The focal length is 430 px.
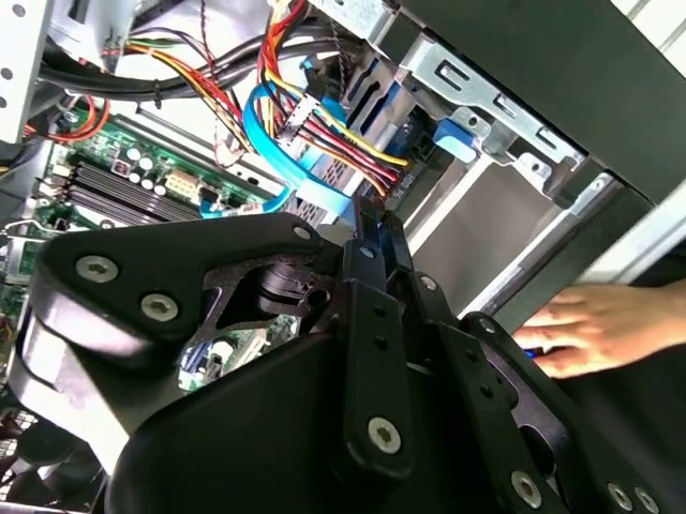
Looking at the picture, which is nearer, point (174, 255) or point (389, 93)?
point (174, 255)

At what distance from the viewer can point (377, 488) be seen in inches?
2.38

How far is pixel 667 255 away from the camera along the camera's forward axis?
44.6 centimetres

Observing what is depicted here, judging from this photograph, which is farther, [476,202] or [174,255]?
[476,202]

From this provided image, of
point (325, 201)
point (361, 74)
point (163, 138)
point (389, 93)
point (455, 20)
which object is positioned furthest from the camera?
point (163, 138)

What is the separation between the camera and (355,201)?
0.514 feet

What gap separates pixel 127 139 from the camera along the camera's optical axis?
0.288 metres

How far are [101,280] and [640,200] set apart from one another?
0.189m

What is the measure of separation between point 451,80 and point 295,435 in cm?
12.0

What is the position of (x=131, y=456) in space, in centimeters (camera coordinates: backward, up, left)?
(-5.4, -2.6, 2.7)

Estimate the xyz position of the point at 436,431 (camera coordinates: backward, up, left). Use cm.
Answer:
(-8.0, -3.3, -1.8)

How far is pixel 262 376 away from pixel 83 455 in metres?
0.344

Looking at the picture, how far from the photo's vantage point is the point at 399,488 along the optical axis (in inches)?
2.58

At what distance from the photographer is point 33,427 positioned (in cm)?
31.6

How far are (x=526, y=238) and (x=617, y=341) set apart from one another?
11.47 inches

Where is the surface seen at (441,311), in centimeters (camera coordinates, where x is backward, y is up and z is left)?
(-11.8, -1.6, -2.8)

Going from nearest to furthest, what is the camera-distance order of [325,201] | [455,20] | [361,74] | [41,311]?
[41,311] < [455,20] < [325,201] < [361,74]

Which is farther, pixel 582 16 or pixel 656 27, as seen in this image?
pixel 656 27

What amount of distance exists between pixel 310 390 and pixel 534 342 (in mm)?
399

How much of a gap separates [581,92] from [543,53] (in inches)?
0.82

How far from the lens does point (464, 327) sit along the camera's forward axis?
0.120m

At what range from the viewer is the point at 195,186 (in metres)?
0.306

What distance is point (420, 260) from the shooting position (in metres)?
0.299
